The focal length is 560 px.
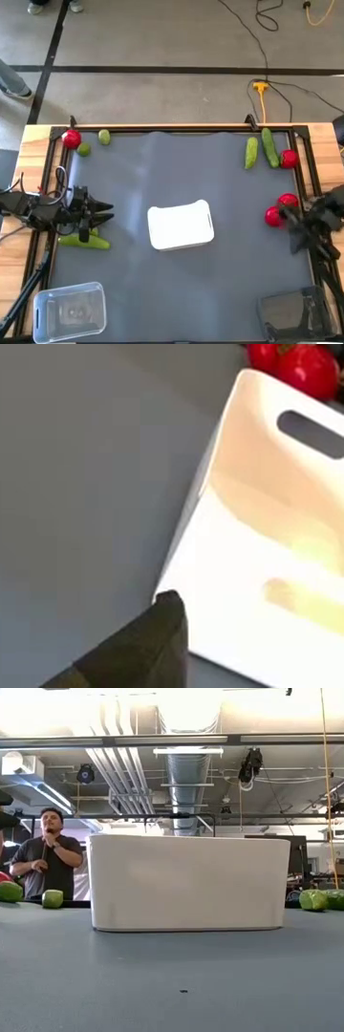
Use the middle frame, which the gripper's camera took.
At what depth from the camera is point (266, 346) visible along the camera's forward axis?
0.607m

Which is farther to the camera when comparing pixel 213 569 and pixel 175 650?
pixel 213 569

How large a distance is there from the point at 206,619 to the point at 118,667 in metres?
0.183

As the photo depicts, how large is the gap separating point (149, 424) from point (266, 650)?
0.737 ft

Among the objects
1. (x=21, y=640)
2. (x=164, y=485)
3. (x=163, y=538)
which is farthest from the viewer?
(x=164, y=485)

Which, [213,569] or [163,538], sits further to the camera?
[163,538]

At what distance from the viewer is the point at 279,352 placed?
0.606m

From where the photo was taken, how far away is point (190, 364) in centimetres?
56.4

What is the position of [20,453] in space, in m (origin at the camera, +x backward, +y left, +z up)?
(-0.334, 0.087, 0.036)

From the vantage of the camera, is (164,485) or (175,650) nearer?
(175,650)

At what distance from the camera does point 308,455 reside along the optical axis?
0.392 m

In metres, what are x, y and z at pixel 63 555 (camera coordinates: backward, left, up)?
(-0.282, 0.053, -0.020)

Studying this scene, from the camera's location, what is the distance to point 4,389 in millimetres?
381

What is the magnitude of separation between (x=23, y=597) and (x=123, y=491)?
0.110 m

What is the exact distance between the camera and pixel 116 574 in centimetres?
28.6

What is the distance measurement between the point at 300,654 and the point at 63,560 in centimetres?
12.2

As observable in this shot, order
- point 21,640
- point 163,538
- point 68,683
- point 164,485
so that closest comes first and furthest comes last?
point 68,683, point 21,640, point 163,538, point 164,485

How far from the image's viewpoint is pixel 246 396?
39.5cm

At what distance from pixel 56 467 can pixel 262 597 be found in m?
0.159

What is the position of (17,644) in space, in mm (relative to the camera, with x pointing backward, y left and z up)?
(-233, 62, -52)

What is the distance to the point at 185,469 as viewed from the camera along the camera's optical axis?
393 millimetres

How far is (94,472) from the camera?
0.348m

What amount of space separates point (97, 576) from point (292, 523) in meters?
0.170
